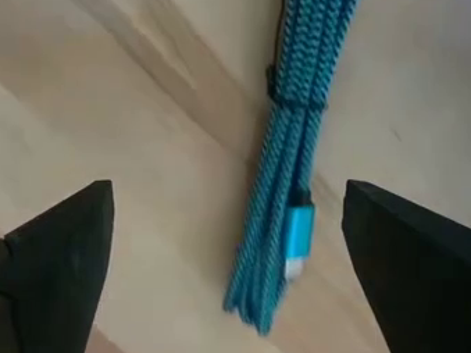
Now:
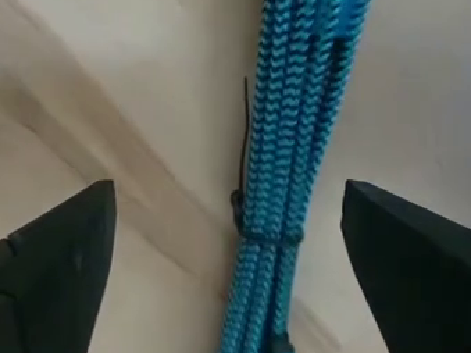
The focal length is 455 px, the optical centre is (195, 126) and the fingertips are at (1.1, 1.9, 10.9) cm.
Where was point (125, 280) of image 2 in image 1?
[166, 154]
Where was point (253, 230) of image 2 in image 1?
[285, 97]
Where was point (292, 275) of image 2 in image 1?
[316, 136]
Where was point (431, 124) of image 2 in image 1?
[435, 12]
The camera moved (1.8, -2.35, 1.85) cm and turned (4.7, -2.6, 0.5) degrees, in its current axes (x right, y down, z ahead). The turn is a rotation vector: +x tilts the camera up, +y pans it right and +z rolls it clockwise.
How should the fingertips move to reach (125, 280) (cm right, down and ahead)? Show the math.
Match in image 1: (166, 154)
Lens distortion: small
Corrected for the turn = (166, 154) rotated by (-4.7, 2.6, -0.5) degrees = (187, 192)
Parallax in y = 192 − 280 = -88 px
Pixels from centre = 192 − 126 = 66 px
Depth = (focal length × move down − pixels from centre × move ahead) ÷ parallax = (455 × (-2.35) − 66 × 1.85) ÷ (-88) = (-1069.25 − 122.1) ÷ (-88) = -1191.35 ÷ (-88) = 13.5 cm
Right of the camera = (x − centre x) × depth ÷ focal length = (125 − 195) × 13.5 ÷ 455 = -2.1 cm
Down from the camera = (y − centre y) × depth ÷ focal length = (280 − 126) × 13.5 ÷ 455 = 4.6 cm
From the fingertips = (right, down, depth) − fingertips = (-2.1, 4.6, 13.5) − (1.1, 1.9, 10.9) = (-3.2, 2.7, 2.6) cm
Between the fingers? no
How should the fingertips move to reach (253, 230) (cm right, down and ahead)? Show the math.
Match in image 1: (285, 97)
Lens distortion: small
Corrected for the turn = (285, 97) rotated by (-4.7, 2.6, -0.5) degrees = (306, 133)
Parallax in y = 133 − 230 = -97 px
Pixels from centre = 133 − 126 = 7 px
Depth = (focal length × move down − pixels from centre × move ahead) ÷ parallax = (455 × (-2.35) − 7 × 1.85) ÷ (-97) = (-1069.25 − 12.95) ÷ (-97) = -1082.2 ÷ (-97) = 11.2 cm
Right of the camera = (x − centre x) × depth ÷ focal length = (253 − 195) × 11.2 ÷ 455 = 1.4 cm
Down from the camera = (y − centre y) × depth ÷ focal length = (230 − 126) × 11.2 ÷ 455 = 2.6 cm
From the fingertips = (right, down, depth) − fingertips = (1.4, 2.6, 11.2) − (1.1, 1.9, 10.9) = (0.3, 0.7, 0.3) cm
Between the fingers? yes
